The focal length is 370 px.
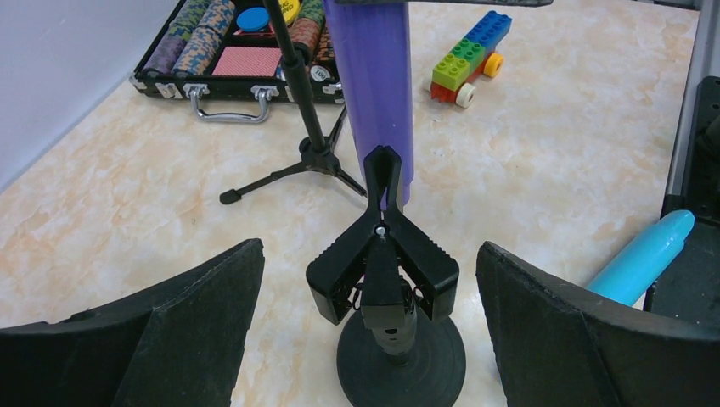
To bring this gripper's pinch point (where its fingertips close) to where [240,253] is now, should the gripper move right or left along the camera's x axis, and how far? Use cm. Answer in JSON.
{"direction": "left", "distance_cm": 4.3}

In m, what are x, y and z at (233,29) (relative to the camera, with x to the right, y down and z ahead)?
(-0.198, -0.261, 0.545)

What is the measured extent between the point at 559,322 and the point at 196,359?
8.9 cm

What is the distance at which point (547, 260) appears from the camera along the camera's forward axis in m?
0.348

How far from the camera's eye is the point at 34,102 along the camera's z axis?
0.488 metres

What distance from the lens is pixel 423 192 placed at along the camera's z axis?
39.9 centimetres

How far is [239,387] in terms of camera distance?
1.053ft

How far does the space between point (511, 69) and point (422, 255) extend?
435 millimetres

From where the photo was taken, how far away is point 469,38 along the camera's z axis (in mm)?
440

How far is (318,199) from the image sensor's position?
1.337ft

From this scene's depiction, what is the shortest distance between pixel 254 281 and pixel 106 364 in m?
0.078

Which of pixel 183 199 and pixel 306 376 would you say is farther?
pixel 183 199

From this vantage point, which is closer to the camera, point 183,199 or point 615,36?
point 183,199

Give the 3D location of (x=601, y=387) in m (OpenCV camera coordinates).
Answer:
(0.044, 0.034, 0.068)

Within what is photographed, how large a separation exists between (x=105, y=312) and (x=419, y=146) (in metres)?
0.383

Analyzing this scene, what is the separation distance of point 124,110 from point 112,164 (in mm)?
95

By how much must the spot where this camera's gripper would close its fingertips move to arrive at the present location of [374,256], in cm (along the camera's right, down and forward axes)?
(0.3, -0.1, -2.0)

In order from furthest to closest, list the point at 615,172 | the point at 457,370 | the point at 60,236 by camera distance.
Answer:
the point at 60,236, the point at 615,172, the point at 457,370

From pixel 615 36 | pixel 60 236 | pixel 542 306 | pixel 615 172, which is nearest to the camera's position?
pixel 542 306

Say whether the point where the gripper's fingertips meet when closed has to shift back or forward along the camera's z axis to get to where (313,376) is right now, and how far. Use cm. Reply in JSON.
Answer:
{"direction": "forward", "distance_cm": 17.0}

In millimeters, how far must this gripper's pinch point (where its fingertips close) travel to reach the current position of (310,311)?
222

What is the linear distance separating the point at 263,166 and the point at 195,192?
8.5cm

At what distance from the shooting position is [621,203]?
14.51 inches

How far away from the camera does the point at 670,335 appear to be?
0.058 metres

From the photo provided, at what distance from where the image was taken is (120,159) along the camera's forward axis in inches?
18.43

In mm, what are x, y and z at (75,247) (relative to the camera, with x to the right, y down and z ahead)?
(-329, 49, 410)

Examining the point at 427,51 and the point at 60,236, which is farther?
the point at 427,51
